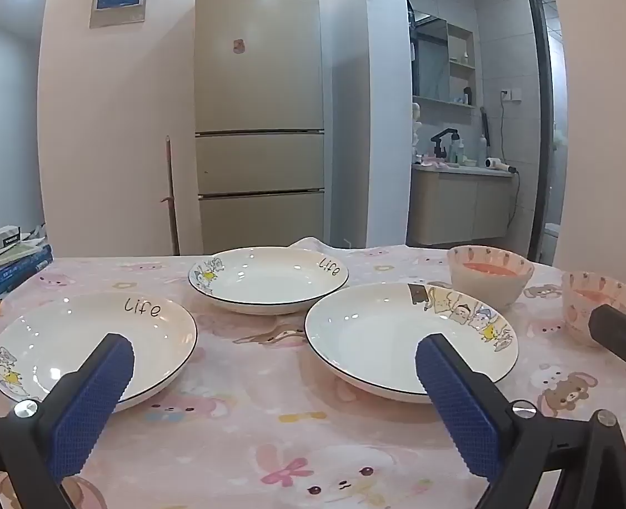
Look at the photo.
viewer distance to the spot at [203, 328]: 13.3 inches
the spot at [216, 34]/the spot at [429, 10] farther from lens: the spot at [429, 10]
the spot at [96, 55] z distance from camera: 51.2 inches
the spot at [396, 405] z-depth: 9.6 inches
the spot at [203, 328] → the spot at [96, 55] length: 70.4 inches
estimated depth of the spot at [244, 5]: 42.3 inches
